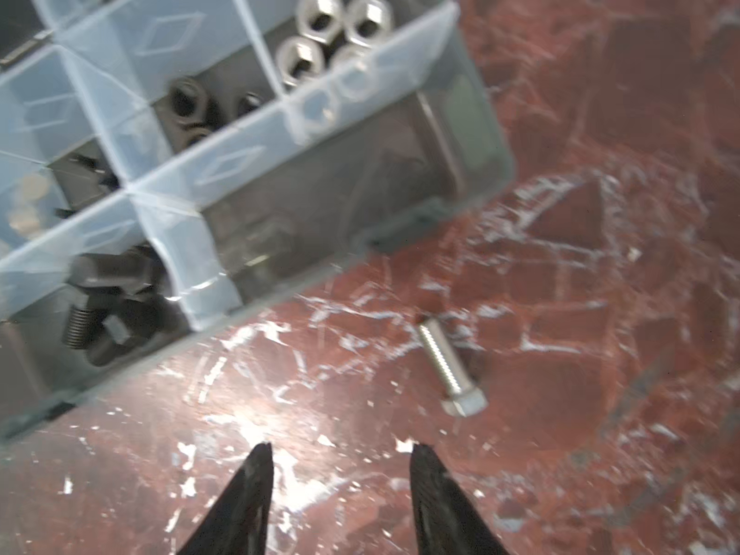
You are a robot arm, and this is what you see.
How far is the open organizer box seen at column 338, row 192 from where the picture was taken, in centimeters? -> 18.1
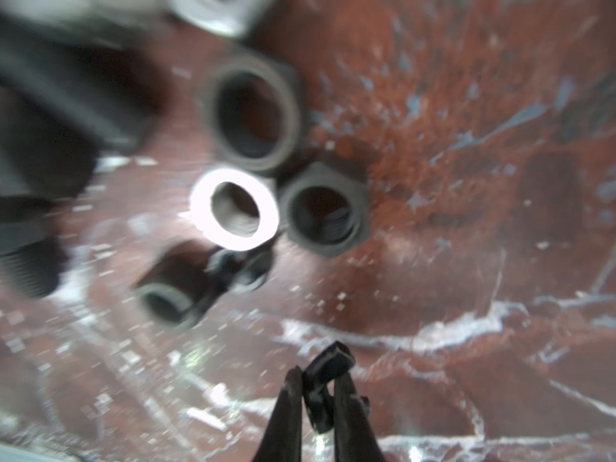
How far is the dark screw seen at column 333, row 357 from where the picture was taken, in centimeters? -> 8.7
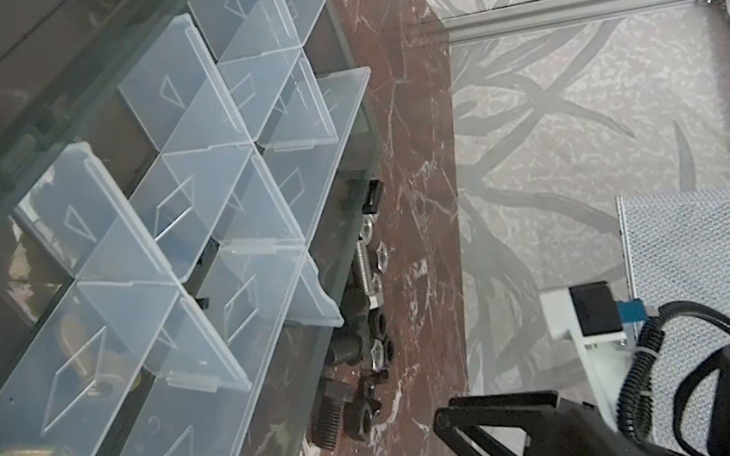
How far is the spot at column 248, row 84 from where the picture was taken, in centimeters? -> 28.7
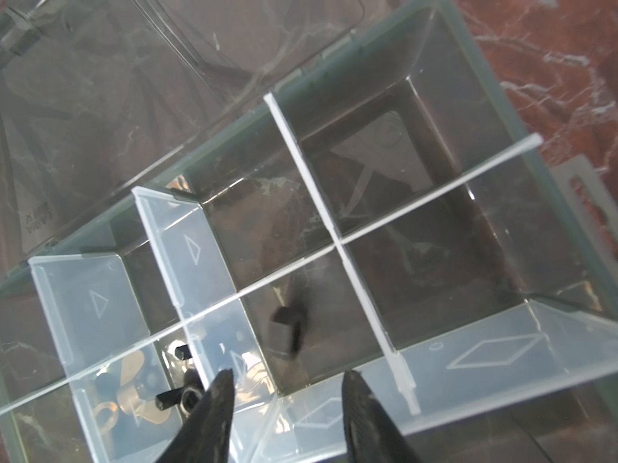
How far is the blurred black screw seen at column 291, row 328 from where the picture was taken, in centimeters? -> 14.4
